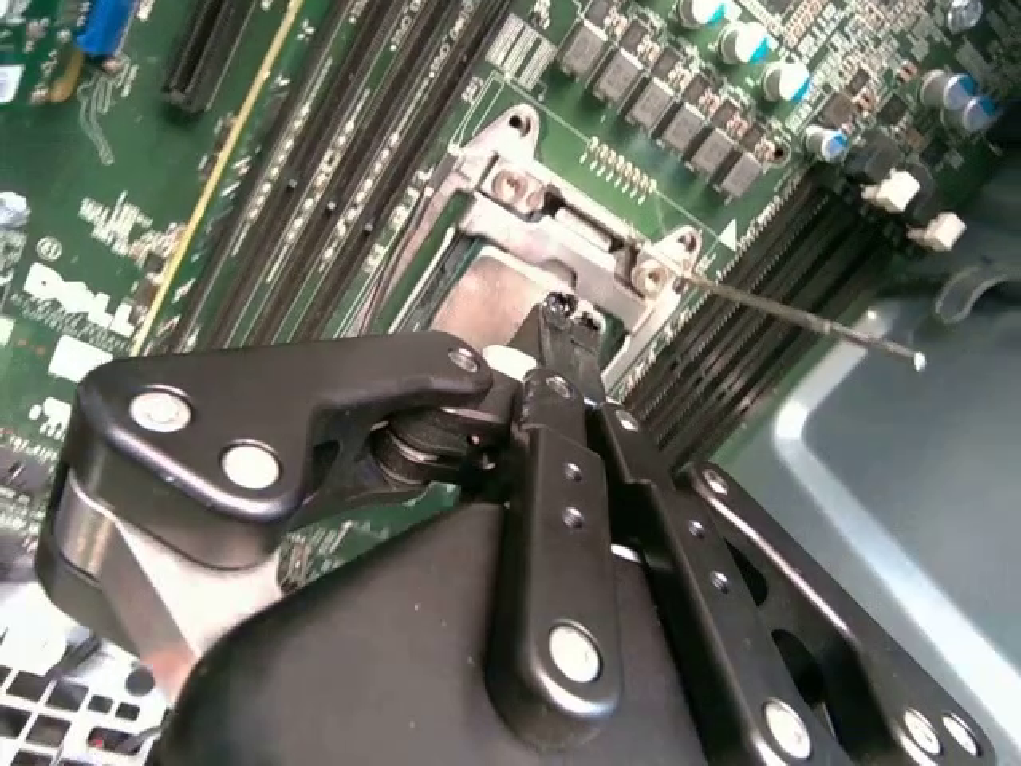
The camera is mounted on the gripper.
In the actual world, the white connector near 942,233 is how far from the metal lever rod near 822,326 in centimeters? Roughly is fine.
About 6 centimetres
